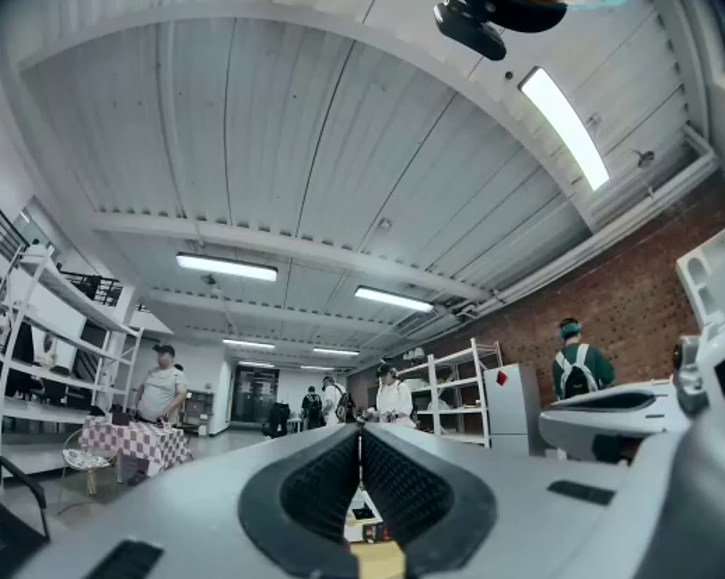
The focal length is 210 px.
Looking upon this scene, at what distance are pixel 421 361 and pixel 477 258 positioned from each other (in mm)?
2508

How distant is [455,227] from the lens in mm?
2243

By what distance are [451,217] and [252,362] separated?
547.1 cm

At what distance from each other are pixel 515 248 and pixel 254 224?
126.29 inches

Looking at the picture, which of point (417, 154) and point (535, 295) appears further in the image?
point (535, 295)

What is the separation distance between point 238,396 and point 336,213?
5.46 meters

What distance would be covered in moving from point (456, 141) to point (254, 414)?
21.912 feet

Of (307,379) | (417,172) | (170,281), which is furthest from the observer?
(307,379)

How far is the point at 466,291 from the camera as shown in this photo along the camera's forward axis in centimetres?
310.3

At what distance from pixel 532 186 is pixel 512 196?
0.23 metres

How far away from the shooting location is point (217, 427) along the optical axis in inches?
163.50

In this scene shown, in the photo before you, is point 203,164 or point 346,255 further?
point 346,255

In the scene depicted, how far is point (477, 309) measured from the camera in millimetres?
3108

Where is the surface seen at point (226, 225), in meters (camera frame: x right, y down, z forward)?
(-1.482, -0.734, 2.054)

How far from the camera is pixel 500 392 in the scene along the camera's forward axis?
217.3 centimetres

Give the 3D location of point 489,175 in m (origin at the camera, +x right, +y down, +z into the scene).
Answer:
(1.146, -1.068, 1.682)

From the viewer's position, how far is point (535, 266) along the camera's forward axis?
108.10 inches

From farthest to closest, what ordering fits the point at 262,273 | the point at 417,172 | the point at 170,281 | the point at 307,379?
the point at 307,379 → the point at 170,281 → the point at 262,273 → the point at 417,172

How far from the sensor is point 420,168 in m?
1.69

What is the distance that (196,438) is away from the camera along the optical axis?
11.164 ft

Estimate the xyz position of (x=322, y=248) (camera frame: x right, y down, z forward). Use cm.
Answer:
(-45.7, -48.3, 240.8)

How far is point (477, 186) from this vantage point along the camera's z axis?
1794mm

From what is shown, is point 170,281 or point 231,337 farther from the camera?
point 231,337
